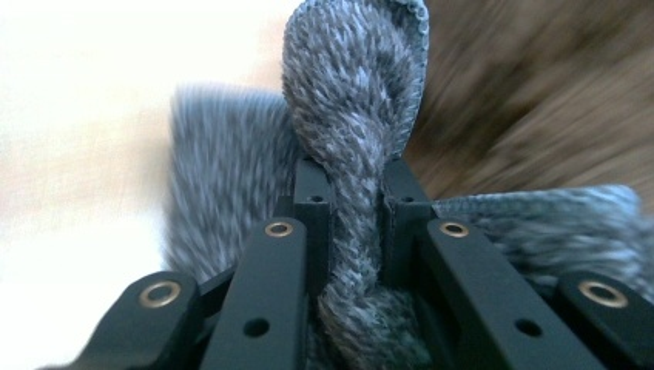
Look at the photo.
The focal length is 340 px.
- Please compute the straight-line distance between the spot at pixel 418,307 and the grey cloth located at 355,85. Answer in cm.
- around 6.3 cm
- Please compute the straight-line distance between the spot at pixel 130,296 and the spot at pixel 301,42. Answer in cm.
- around 8.0 cm
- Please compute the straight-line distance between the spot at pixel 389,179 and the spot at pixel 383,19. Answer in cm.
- around 5.0 cm
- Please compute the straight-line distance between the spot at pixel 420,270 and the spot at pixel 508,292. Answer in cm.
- around 2.7 cm
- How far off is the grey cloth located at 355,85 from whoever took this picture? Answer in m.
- around 0.098 m
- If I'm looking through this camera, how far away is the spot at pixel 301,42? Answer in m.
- around 0.100 m
